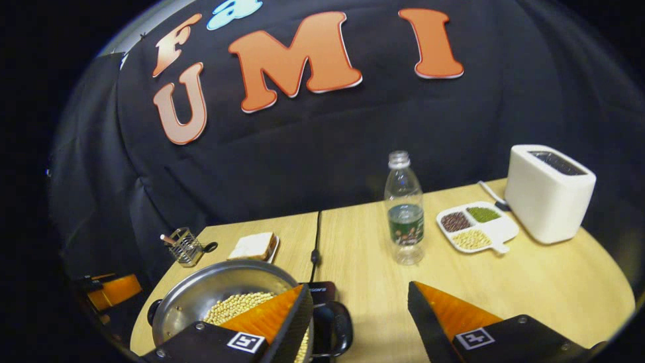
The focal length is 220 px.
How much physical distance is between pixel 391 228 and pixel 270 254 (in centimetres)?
26.7

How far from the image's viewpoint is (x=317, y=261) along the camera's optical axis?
0.376 meters

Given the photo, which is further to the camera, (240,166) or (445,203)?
(240,166)

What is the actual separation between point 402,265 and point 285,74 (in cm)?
54.5

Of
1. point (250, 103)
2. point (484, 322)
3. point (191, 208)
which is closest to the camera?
point (484, 322)

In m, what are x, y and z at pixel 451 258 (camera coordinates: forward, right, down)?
(0.288, 0.215, 0.147)

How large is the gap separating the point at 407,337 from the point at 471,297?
11.5 cm

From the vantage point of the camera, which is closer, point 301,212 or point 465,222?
point 465,222

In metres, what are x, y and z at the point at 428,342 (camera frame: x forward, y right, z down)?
(0.068, 0.051, 0.096)

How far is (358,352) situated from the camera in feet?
0.591

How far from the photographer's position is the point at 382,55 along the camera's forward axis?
1.425ft

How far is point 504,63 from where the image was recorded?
13.79 inches

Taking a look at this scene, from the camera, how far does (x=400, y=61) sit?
435 millimetres

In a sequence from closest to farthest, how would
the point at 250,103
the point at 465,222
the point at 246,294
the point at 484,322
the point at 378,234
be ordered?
the point at 484,322 < the point at 246,294 < the point at 465,222 < the point at 378,234 < the point at 250,103

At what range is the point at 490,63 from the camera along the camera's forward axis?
371 millimetres

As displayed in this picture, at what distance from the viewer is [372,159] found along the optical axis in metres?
0.569

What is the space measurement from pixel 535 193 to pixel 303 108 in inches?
21.90

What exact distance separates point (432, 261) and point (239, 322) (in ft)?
1.060

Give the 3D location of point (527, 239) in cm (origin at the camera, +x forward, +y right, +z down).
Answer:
(23.3, 37.0, 11.5)

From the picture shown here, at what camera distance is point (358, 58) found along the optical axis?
0.445 metres

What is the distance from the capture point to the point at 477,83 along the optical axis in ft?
1.361

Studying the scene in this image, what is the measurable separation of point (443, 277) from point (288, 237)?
0.360 metres

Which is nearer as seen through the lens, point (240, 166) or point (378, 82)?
point (378, 82)
